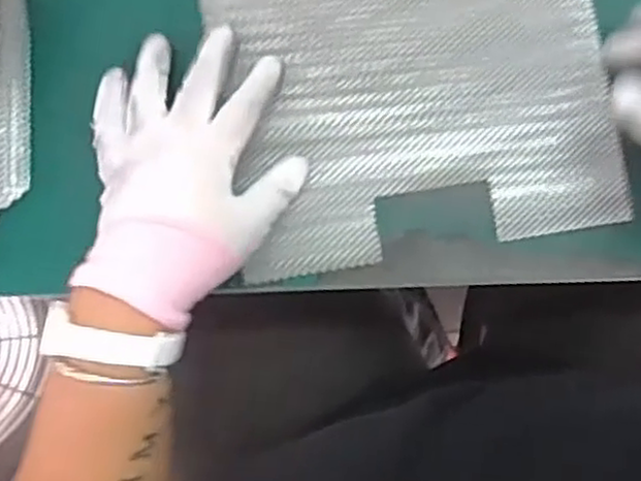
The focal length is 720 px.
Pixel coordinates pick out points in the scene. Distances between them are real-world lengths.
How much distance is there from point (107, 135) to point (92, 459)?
0.608 ft

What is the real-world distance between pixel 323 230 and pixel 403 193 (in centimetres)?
5.6

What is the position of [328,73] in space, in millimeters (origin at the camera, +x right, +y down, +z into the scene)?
(7, -109, 472)

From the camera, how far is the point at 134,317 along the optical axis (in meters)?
0.411

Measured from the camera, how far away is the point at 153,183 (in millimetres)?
443

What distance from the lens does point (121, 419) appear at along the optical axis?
0.414 m

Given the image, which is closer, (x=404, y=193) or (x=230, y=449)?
(x=404, y=193)

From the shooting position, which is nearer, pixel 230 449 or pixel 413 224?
pixel 413 224

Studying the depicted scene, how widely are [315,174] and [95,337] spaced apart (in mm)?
155

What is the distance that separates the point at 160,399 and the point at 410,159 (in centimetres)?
20.2

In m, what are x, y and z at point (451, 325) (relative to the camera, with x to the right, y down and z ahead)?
(0.197, 0.126, 1.067)

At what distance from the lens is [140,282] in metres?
0.420

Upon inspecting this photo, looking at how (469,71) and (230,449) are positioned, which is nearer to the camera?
(469,71)

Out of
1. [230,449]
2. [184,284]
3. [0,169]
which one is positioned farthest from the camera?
[230,449]

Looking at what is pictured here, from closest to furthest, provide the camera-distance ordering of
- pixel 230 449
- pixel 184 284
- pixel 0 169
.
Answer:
pixel 184 284 < pixel 0 169 < pixel 230 449

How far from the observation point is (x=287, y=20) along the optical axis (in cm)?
47.6

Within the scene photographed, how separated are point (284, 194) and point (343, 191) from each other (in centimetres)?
3.8

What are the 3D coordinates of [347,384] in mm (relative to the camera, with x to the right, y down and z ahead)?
(28, 129, 668)

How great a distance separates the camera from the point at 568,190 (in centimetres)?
44.0

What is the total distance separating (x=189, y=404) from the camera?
0.633 metres

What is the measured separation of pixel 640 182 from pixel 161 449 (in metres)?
0.324

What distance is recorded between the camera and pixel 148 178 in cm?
44.5

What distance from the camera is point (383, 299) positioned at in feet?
2.209
